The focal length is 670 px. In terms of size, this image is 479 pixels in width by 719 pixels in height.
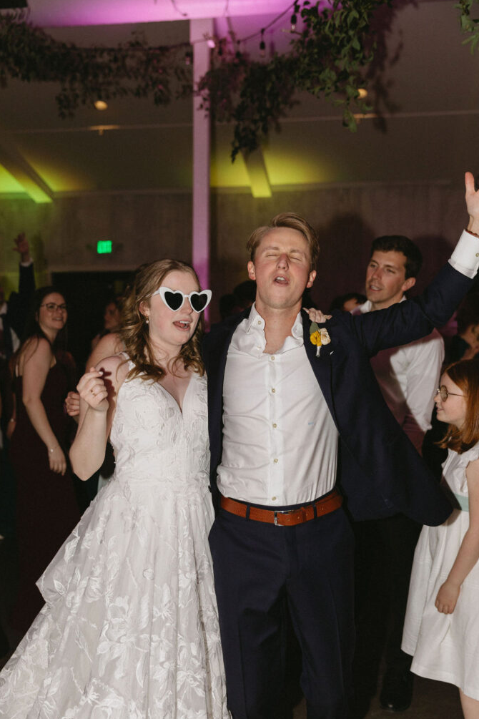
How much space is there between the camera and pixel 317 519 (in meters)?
2.13

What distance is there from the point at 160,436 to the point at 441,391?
42.2 inches

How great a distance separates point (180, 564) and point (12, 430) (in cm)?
206

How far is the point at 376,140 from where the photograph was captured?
274 inches

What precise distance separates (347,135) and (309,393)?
5.35 metres

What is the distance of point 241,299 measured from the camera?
16.2ft

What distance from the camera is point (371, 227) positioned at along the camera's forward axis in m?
8.31

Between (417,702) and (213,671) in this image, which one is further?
(417,702)

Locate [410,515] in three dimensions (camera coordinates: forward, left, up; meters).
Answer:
(2.13, -0.54, -0.50)

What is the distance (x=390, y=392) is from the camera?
3.11 meters

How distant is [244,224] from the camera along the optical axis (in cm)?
845

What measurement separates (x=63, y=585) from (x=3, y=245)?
7521mm

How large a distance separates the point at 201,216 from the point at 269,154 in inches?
123

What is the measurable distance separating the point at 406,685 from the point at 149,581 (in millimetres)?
1438

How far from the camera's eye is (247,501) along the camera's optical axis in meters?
2.14

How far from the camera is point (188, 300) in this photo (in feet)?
7.62

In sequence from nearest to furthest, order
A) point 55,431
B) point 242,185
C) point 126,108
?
point 55,431 → point 126,108 → point 242,185

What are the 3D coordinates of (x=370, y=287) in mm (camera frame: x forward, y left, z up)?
(3106, -608, 331)

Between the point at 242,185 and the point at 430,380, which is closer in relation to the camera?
the point at 430,380

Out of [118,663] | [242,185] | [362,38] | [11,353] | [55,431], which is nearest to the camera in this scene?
[118,663]

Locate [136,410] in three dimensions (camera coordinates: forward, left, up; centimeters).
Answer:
(219, 34, -17)

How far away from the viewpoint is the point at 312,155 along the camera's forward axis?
7.36m

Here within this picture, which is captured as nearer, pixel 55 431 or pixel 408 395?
pixel 408 395
